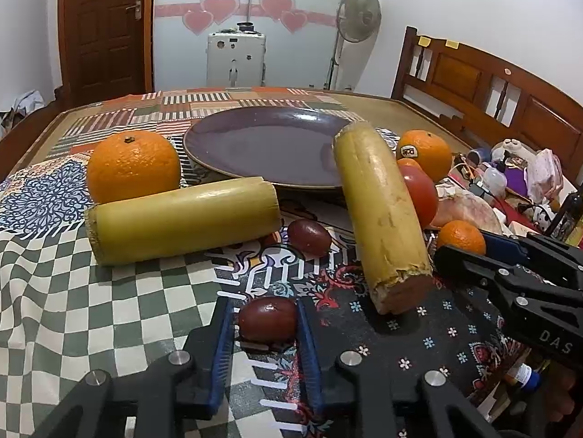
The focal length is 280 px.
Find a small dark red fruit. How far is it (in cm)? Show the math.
Location: (267, 317)
Edges: (267, 295), (267, 345)
Apparent size = 345 - 295 = 50 px
True size ≈ 2.2 cm
Depth = focal length × true size / apparent size = 280 × 2.2 / 50 = 12.3 cm
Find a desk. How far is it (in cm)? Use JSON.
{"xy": [38, 304], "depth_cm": 11.3}
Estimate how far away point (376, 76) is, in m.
1.662
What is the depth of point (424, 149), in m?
0.233
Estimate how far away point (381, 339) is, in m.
0.122
